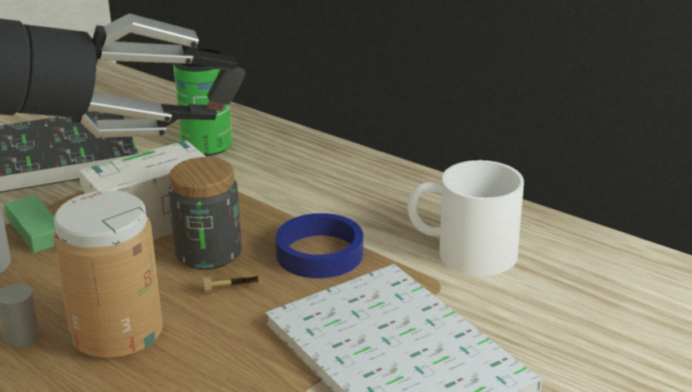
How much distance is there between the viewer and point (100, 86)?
1.557m

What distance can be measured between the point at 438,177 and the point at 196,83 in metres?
0.317

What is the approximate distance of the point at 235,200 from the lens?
111.3 centimetres

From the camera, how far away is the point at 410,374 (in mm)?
957

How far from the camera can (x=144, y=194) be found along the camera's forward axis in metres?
1.153

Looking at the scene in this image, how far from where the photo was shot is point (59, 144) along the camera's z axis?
1.341 metres

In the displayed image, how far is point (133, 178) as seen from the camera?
115.0cm

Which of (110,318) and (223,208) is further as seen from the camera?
(223,208)

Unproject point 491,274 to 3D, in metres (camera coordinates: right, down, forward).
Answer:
(0.152, 0.082, 1.122)

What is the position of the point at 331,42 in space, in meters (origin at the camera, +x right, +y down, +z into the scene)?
(-0.021, -0.223, 1.557)

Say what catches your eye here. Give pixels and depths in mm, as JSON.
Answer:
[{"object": "jar", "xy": [205, 212], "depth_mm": 1091}, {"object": "bolt", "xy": [226, 282], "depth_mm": 1090}]

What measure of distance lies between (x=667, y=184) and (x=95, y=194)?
701 millimetres

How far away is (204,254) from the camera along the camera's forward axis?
3.661 feet

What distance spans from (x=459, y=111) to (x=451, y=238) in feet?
1.260

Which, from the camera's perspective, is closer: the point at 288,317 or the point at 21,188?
the point at 288,317

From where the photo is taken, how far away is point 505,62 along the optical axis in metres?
1.386

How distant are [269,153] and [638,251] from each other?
47.6 cm

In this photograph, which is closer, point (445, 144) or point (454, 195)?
point (454, 195)
